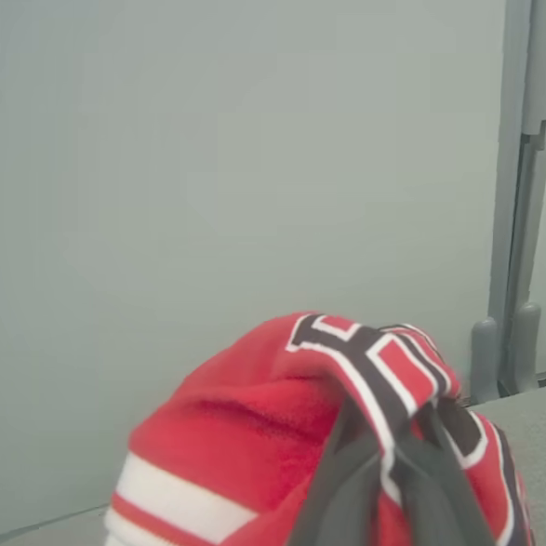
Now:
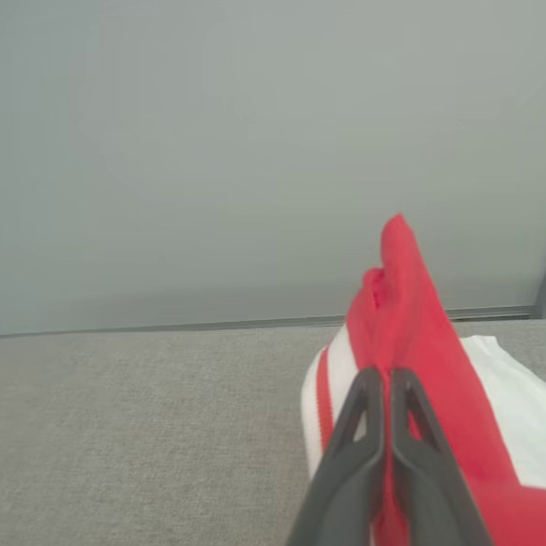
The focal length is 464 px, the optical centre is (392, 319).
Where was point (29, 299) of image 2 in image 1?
[27, 497]
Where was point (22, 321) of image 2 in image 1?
[19, 519]
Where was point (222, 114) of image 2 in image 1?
[208, 309]
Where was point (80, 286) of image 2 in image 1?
[79, 472]
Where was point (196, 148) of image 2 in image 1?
[187, 336]
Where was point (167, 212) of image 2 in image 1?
[162, 390]
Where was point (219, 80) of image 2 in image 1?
[206, 286]
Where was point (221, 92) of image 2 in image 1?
[207, 294]
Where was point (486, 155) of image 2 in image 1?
[405, 298]
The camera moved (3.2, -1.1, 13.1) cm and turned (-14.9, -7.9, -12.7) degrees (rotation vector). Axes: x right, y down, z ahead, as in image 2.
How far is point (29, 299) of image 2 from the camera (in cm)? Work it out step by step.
Same point in image 1: (27, 497)
Lens distortion: too large to triangulate
Depth by eye ≈ 56.4 cm
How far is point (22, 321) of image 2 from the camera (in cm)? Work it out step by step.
Same point in image 1: (19, 519)
Lens distortion: too large to triangulate
Depth by eye ≈ 58.5 cm
